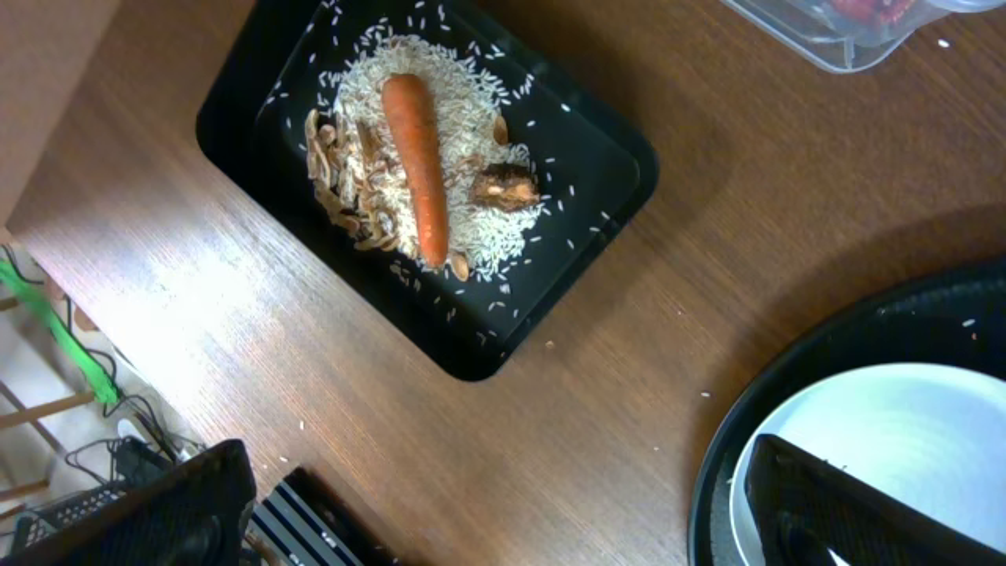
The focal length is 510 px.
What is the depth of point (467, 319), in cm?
36.4
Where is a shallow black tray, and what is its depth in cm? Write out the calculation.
Pixel: (268, 91)
Edge pixels: (317, 255), (511, 36)
Span in the image = sqrt((511 - 317)^2 + (255 - 36)^2) = 293 px
True span ≈ 19.5 cm
Distance = focal length * true span / span in the image = 510 * 19.5 / 293 = 33.9 cm
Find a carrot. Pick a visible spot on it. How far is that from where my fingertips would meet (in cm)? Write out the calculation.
Where the fingertips would meet: at (500, 465), depth ≈ 9.5 cm
Carrot: at (406, 99), depth ≈ 31.8 cm
Forward = object depth - fingertip depth = 31.8 - 9.5 = 22.3 cm
Right of the fingertips ≈ -6.1 cm
Down from the fingertips ≈ -14.9 cm
Straight-line distance = sqrt(forward^2 + right^2 + down^2) = sqrt(22.3^2 + (-6.1)^2 + (-14.9)^2) = 27.5 cm
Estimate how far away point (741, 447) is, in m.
0.319
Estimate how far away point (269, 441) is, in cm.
43.0
